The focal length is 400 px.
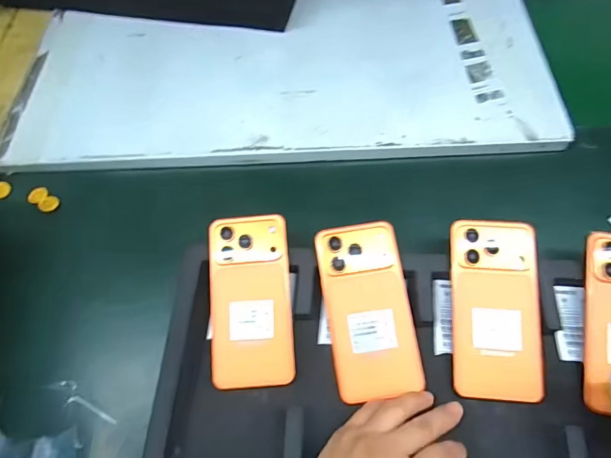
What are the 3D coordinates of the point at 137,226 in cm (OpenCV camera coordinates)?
(-20.8, -0.3, 49.5)

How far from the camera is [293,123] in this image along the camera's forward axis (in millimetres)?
491

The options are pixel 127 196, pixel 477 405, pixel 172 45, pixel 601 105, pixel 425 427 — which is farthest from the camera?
pixel 601 105

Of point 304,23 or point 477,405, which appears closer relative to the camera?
point 477,405

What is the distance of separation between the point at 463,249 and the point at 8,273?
19.27 inches

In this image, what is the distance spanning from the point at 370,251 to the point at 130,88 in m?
0.396

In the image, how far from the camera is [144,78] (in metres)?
0.545

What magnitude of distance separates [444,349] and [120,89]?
1.681 ft

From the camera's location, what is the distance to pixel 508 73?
515 millimetres

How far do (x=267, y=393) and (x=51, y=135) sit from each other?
0.425 m

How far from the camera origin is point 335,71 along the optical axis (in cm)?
52.2

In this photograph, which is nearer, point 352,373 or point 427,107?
point 352,373

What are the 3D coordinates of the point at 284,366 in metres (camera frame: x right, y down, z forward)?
(-0.020, 0.128, 0.371)

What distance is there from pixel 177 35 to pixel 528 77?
0.480 meters

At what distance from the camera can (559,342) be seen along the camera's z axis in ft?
1.249

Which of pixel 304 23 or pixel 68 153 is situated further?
pixel 304 23

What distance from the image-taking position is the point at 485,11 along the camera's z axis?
566 mm

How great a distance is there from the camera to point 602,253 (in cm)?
37.8

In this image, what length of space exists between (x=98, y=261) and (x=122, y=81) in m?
0.248

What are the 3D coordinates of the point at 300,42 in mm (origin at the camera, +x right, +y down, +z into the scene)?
(-6, -256, 553)

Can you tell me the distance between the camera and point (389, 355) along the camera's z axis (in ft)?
1.206

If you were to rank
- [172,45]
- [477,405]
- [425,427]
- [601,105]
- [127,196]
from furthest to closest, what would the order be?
[601,105] → [172,45] → [127,196] → [477,405] → [425,427]

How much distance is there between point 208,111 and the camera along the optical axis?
505 millimetres
